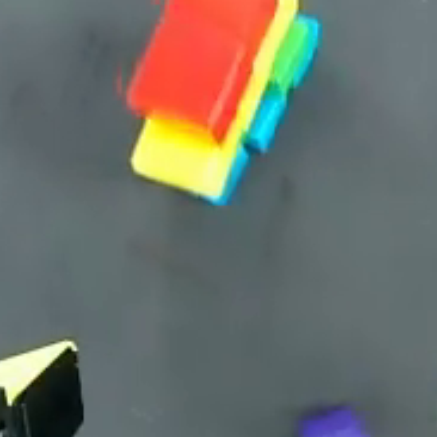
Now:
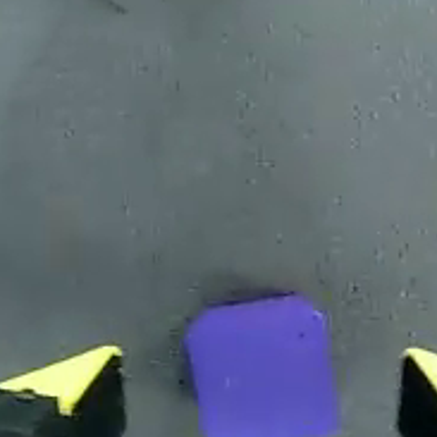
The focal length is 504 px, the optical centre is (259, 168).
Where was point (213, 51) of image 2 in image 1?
[278, 300]
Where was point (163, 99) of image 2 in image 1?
[259, 331]
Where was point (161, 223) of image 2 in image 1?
[274, 391]
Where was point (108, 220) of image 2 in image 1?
[247, 395]
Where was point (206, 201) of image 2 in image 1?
[294, 376]
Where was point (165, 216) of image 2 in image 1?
[276, 387]
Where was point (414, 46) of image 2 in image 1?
[386, 266]
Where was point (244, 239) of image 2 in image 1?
[317, 388]
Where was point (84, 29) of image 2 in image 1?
[203, 301]
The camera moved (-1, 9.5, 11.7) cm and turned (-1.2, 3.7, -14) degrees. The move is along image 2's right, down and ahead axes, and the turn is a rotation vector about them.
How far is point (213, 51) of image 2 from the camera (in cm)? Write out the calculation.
Same point in image 1: (278, 300)
Lens distortion: small
Without the rotation = (278, 300) rotated by (1.2, -3.7, 14) degrees = (215, 286)
Disparity in y = 286 - 51 = 235 px
Pixels from centre = 286 - 168 = 118 px
Depth = (focal length * move down - pixels from centre * move ahead) / disparity = (504 * 9.5 - 118 * 11.7) / 235 = (4788 - 1380.6) / 235 = 3407.4 / 235 = 14.5 cm
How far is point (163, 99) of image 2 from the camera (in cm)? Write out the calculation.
Same point in image 1: (259, 331)
Lens distortion: too large to triangulate
Estimated depth: about 13.8 cm
